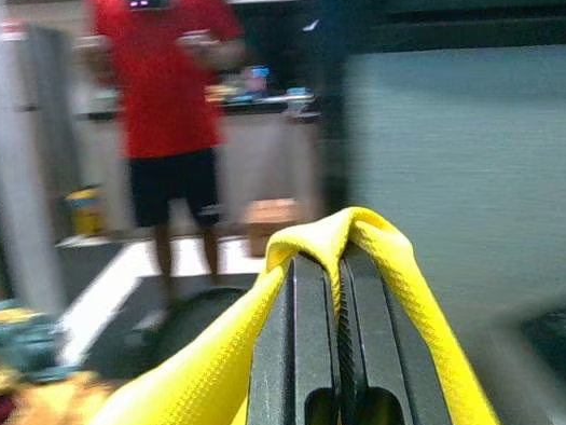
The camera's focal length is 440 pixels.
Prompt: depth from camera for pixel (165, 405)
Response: approx. 9.8cm

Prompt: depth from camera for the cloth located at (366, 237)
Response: approx. 10.1cm

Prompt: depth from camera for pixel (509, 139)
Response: approx. 38.1cm

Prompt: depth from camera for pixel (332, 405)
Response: approx. 6.9cm

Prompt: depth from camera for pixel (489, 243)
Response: approx. 40.9cm

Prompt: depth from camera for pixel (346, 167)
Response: approx. 40.2cm

